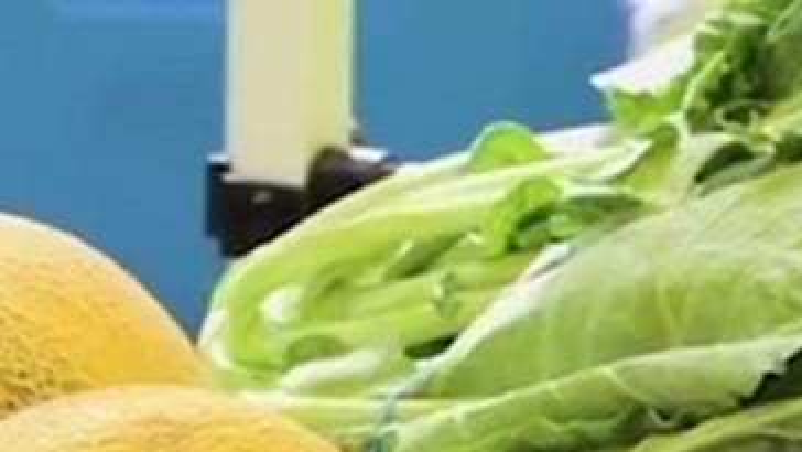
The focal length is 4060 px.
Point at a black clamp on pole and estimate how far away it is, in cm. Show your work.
Position in the image: (283, 203)
Endpoints: (206, 221), (393, 159)
Size in pixels = √((393 − 206)² + (221 − 159)²) = 197 px
Actual size ≈ 6.5 cm
Distance from the camera = focal length × actual size / size in pixels = 4060 × 6.5 / 197 = 134.0 cm
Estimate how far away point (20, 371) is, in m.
0.76
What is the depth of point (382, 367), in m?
1.02
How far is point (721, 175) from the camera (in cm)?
97.0
